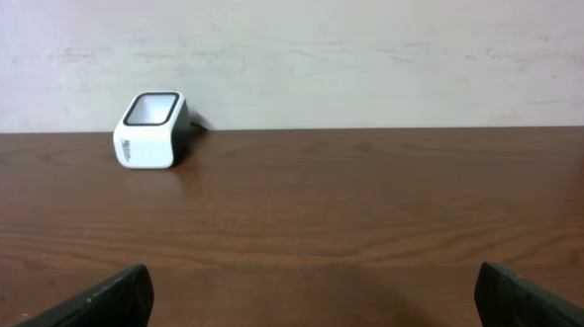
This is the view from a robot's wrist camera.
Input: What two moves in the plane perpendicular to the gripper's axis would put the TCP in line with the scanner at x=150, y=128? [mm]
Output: left by 233, down by 58
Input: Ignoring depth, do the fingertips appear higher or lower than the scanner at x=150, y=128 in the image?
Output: lower
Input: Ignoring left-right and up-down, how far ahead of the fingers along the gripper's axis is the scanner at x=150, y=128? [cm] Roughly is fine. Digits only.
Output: 38
